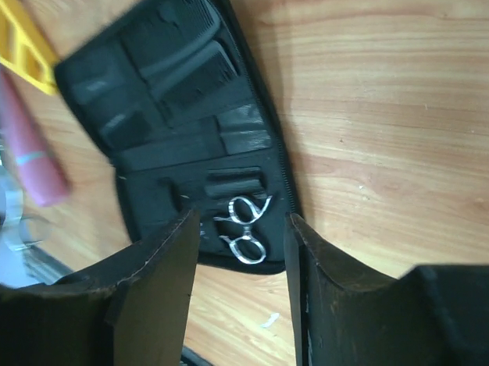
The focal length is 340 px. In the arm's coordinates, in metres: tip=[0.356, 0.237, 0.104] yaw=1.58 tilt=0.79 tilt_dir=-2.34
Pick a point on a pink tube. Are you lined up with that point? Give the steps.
Pink tube: pixel (31, 163)
Going straight down, the gripper lands at: (324, 165)
Gap right in the image ≈ -0.396 m
Gap up in the image ≈ -0.063 m
Image right, in the arm's axes = (cos(yaw), sin(yaw)) = (cos(1.58), sin(1.58)) = (-0.009, 1.000)
Image up, in the arm's axes = (-sin(yaw), cos(yaw)) = (-1.000, -0.009)
Move = gap right · image right + gap up · image up = -0.396 · (-0.009, 1.000) + (-0.063) · (-1.000, -0.009) = (0.067, -0.395) m
Target = tip + move = (0.356, 0.237) + (0.067, -0.395) = (0.423, -0.158) m
Length of the move = √(0.067² + (-0.395)²) = 0.401 m
Lined up (within 0.02 m)? 0.401 ≥ 0.02, so no
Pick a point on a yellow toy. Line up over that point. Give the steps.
Yellow toy: pixel (12, 38)
Going straight down, the gripper lands at: (324, 165)
Gap right in the image ≈ -0.380 m
Gap up in the image ≈ 0.088 m
Image right, in the arm's axes = (cos(yaw), sin(yaw)) = (cos(1.58), sin(1.58)) = (-0.009, 1.000)
Image up, in the arm's axes = (-sin(yaw), cos(yaw)) = (-1.000, -0.009)
Move = gap right · image right + gap up · image up = -0.380 · (-0.009, 1.000) + 0.088 · (-1.000, -0.009) = (-0.085, -0.381) m
Target = tip + move = (0.356, 0.237) + (-0.085, -0.381) = (0.271, -0.144) m
Length of the move = √((-0.085)² + (-0.381)²) = 0.390 m
Already lined up (within 0.02 m)? 0.390 ≥ 0.02, so no
